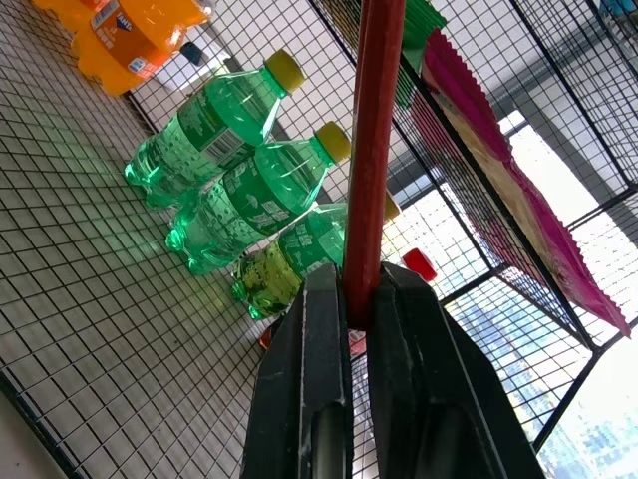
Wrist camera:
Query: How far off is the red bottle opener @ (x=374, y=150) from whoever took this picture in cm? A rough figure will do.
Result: around 8 centimeters
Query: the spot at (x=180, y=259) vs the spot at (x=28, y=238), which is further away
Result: the spot at (x=180, y=259)
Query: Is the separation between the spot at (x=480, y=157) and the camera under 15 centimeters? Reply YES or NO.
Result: NO
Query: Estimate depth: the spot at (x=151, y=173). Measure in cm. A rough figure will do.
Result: around 32 centimeters
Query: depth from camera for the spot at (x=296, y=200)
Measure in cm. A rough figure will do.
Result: around 30 centimeters
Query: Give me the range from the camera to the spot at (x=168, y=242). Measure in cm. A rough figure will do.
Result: around 32 centimeters
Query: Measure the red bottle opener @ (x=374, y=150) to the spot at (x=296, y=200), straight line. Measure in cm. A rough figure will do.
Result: around 22 centimeters
